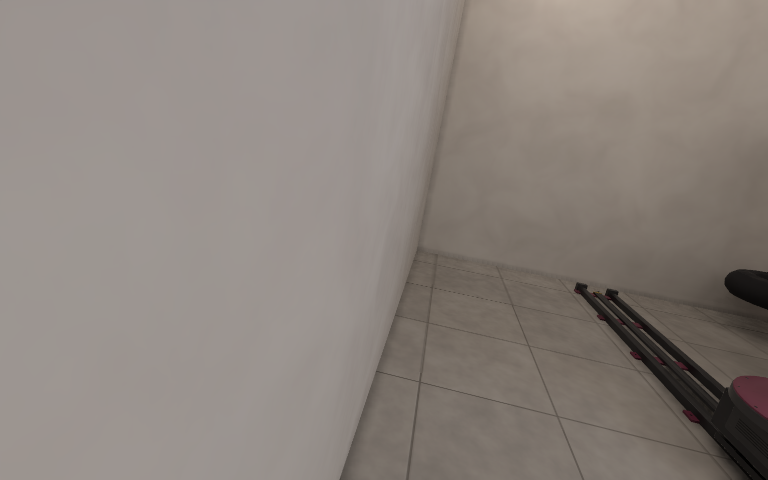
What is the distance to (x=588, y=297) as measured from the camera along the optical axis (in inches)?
100.19

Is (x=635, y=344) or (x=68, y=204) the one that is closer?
(x=68, y=204)

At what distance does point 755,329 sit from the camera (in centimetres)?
256.7

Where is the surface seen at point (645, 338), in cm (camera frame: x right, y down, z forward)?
(144.8, 54.5, 203.8)

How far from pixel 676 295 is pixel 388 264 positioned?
289.4cm

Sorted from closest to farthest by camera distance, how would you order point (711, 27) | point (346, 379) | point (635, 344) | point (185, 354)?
1. point (185, 354)
2. point (346, 379)
3. point (635, 344)
4. point (711, 27)

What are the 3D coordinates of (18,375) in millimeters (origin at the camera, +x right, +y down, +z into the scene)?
(-106, 39, 107)

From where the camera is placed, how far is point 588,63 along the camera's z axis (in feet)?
8.525

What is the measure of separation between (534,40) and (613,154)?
100.6cm

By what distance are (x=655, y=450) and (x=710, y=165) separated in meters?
2.330

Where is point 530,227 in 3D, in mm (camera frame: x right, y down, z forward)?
(1163, -99, 2923)

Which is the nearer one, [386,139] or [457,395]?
[386,139]

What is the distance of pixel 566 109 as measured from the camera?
268.8 cm

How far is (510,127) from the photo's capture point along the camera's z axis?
9.122 ft

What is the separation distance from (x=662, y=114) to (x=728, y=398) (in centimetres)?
210.9

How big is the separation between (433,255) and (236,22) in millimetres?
2928

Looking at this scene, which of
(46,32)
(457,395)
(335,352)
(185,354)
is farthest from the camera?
(457,395)

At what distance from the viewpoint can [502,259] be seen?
3019 millimetres

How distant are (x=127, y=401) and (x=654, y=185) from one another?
3.333 m

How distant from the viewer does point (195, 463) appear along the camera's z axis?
0.708 feet

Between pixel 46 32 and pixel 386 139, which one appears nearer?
pixel 46 32

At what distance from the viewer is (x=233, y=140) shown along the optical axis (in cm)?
18.9

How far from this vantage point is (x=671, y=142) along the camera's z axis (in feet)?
8.604
